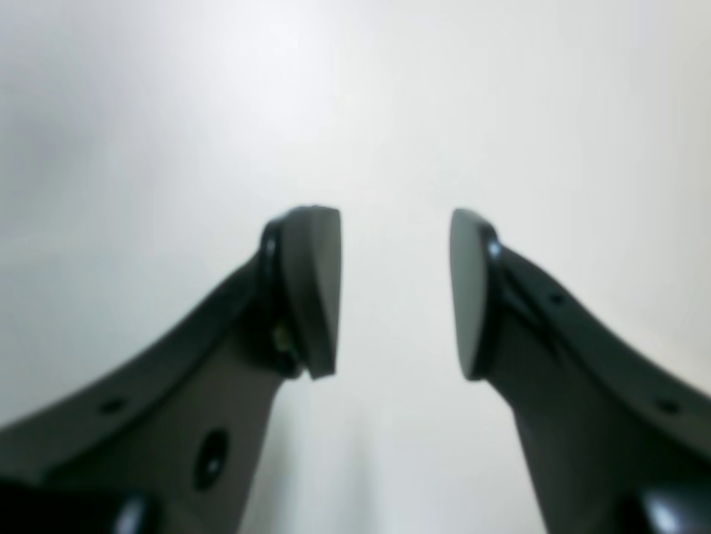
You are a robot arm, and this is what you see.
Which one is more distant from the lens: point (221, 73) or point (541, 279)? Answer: Point (221, 73)
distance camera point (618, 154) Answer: Approximately 274 millimeters
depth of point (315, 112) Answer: Approximately 209 millimeters
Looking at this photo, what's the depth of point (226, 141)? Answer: Approximately 195 millimeters
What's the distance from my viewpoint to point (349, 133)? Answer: Approximately 214 millimeters
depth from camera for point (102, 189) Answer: Approximately 179 millimeters
